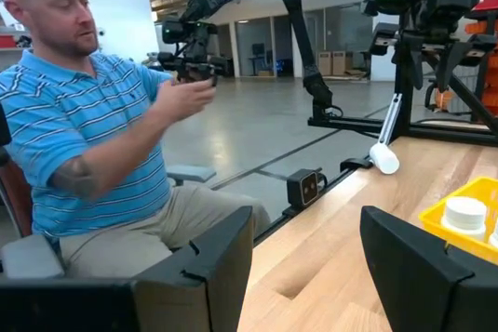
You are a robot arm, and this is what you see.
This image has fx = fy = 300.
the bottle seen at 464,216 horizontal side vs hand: right
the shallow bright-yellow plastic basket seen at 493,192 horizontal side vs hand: right
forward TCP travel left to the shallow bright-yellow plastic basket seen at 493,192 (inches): 9.8
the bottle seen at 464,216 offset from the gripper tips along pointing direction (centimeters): 16.1
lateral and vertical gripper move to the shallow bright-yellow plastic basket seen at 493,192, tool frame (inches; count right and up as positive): (10.5, -4.3)
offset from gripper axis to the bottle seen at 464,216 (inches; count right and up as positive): (6.8, -3.7)
